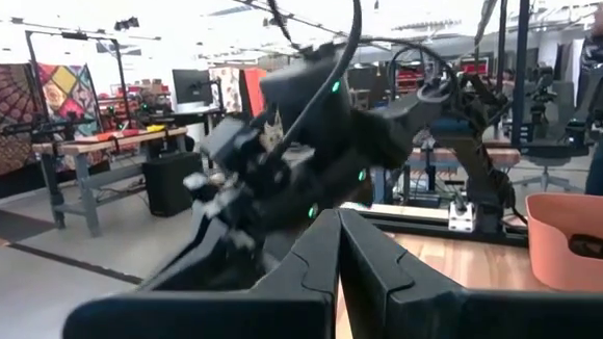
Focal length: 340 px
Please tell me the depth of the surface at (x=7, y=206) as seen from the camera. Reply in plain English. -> The camera sees the surface at (x=7, y=206) at a depth of 14.4 feet.
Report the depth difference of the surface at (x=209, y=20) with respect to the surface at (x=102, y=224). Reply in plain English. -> Along the optical axis, the surface at (x=209, y=20) is offset behind the surface at (x=102, y=224) by 4.9 feet.
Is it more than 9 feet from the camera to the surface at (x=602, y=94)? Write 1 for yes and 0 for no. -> 0
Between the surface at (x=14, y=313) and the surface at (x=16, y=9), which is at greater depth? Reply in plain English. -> In this photo, of the surface at (x=14, y=313) and the surface at (x=16, y=9), the more distant one is the surface at (x=16, y=9).
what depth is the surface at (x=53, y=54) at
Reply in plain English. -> Looking through the camera, the surface at (x=53, y=54) is about 13.2 feet away.
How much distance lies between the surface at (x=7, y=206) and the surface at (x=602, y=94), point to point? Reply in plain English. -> The Euclidean distance from the surface at (x=7, y=206) to the surface at (x=602, y=94) measures 19.7 feet.
